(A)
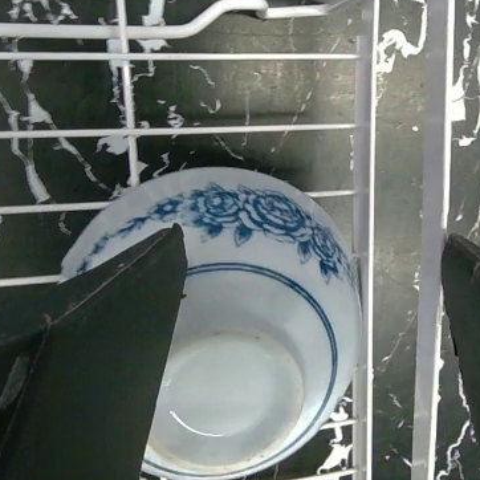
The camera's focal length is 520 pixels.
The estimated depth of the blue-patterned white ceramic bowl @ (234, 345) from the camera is 6.0 inches.
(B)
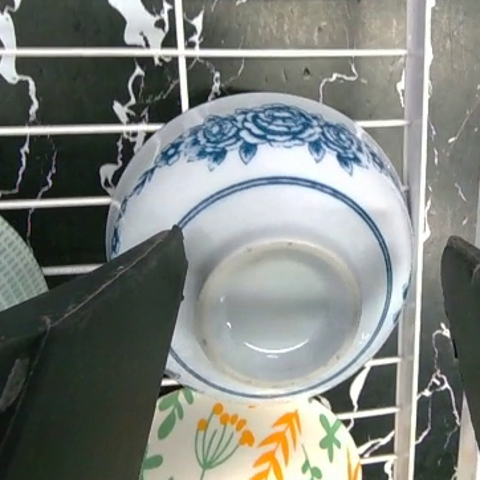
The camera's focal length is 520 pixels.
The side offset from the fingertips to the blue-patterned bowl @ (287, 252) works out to 0.3 inches to the left.
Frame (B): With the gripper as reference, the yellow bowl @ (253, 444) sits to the left.
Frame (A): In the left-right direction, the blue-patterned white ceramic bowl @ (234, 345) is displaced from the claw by 0.9 inches to the left.
